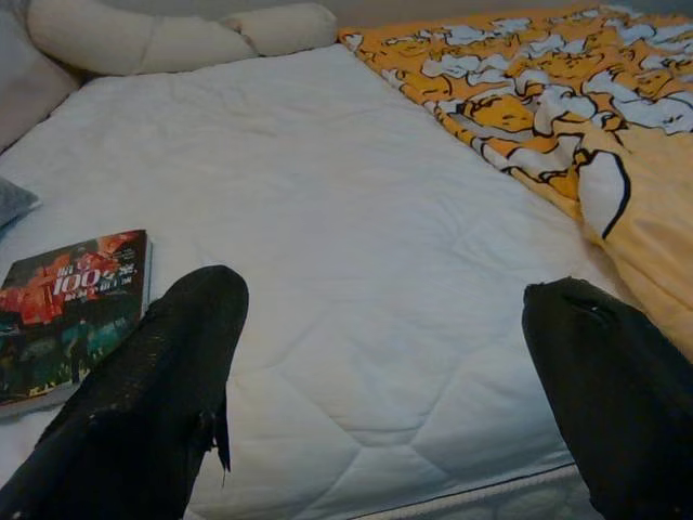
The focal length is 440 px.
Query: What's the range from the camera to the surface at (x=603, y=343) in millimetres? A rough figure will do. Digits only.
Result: 74
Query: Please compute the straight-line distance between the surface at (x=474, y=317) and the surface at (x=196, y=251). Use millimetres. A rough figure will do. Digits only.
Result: 305
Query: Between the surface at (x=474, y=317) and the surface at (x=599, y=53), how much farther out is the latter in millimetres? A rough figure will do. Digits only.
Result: 539
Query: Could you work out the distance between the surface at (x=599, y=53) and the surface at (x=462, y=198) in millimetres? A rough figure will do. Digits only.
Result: 659
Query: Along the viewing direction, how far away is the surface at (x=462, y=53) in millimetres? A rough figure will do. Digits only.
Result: 1030
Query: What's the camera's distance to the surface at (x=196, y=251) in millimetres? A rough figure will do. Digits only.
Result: 495
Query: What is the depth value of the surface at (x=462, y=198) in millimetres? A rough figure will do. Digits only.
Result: 548
